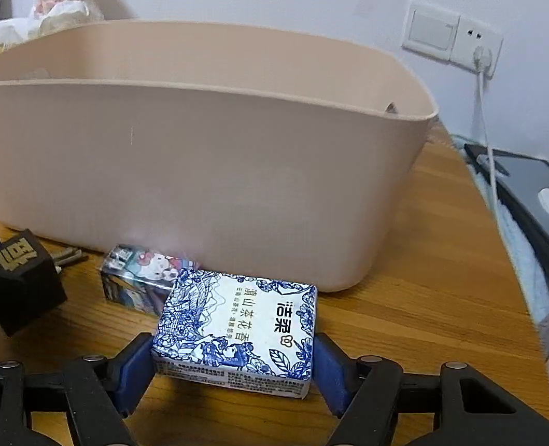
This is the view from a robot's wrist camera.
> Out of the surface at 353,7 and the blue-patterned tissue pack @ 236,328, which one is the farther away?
the surface at 353,7
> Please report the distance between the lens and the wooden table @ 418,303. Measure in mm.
around 240 millimeters
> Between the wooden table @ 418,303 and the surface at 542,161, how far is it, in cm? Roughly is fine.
around 60 centimeters
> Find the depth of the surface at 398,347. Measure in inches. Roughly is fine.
around 8 inches
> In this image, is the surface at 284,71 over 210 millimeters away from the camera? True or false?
true
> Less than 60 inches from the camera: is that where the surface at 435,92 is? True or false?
true
